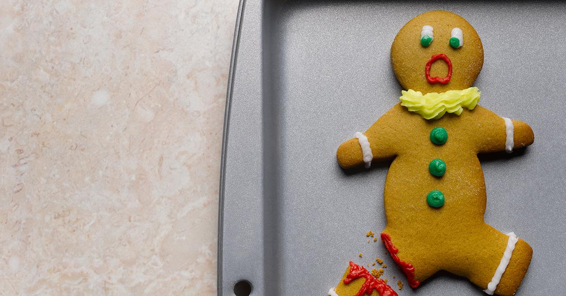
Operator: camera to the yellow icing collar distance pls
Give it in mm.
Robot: 382mm
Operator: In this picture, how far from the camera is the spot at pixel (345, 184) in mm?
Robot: 401mm
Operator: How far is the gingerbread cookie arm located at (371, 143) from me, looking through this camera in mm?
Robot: 389mm
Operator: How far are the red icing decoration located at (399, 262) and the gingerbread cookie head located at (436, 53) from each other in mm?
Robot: 104mm
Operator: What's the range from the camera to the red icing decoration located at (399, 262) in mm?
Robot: 383mm
